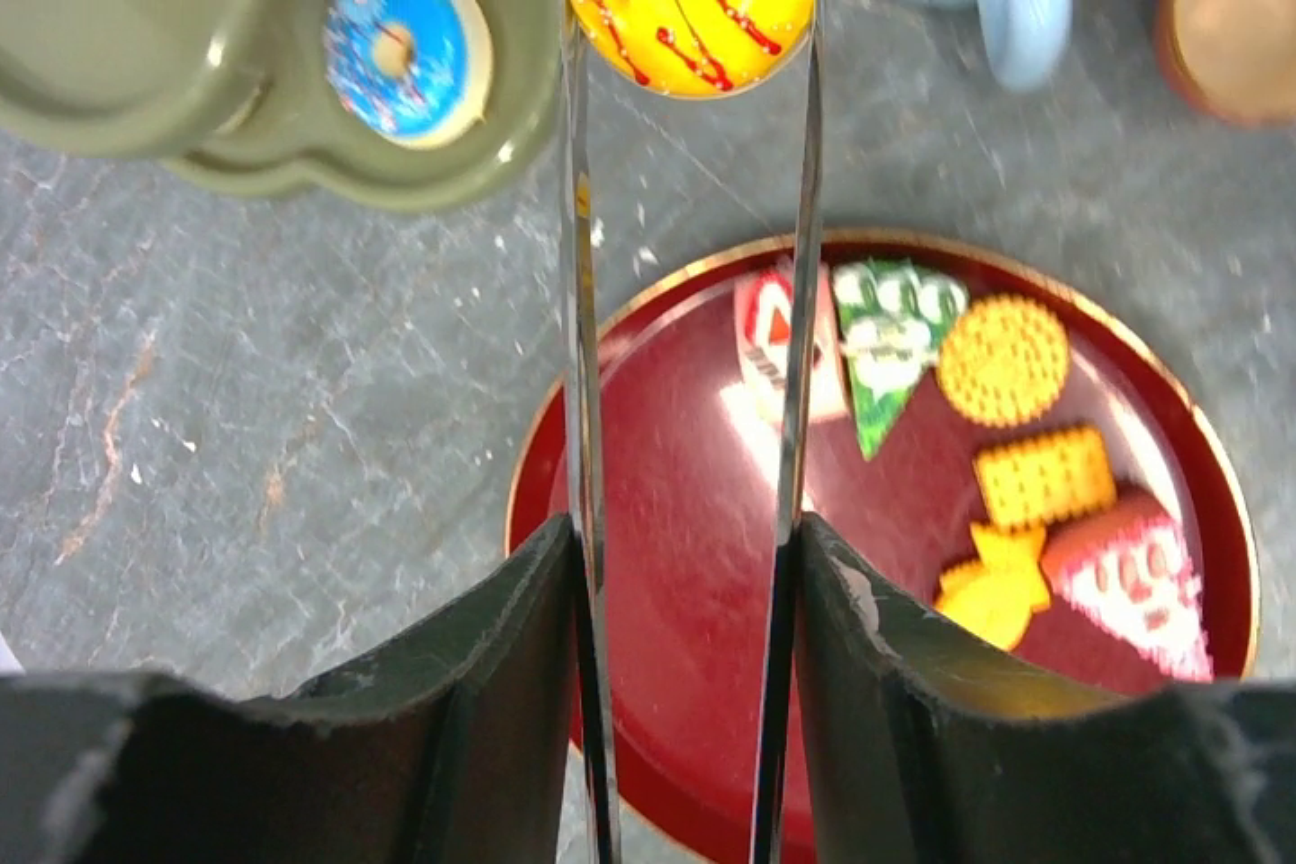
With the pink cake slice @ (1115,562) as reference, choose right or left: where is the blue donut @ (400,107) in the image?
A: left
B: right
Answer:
A
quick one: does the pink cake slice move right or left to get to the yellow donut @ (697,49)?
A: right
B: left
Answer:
B
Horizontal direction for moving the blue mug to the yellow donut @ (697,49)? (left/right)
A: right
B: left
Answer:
B
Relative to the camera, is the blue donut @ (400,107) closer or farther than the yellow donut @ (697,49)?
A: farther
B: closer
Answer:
A
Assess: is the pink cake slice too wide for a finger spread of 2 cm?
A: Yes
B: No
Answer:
A
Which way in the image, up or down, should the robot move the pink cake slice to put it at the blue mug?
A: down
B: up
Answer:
B
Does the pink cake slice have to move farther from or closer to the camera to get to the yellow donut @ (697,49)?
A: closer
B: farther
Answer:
A
